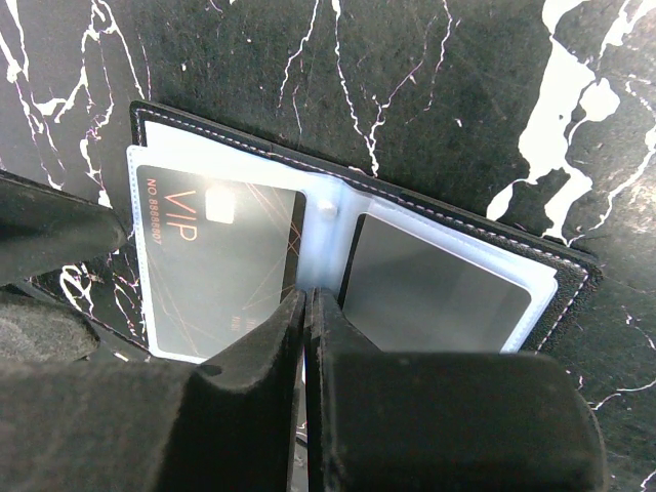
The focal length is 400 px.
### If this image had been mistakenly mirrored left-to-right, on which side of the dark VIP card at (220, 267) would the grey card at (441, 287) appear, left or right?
Left

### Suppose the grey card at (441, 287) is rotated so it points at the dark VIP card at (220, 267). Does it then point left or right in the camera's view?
Left

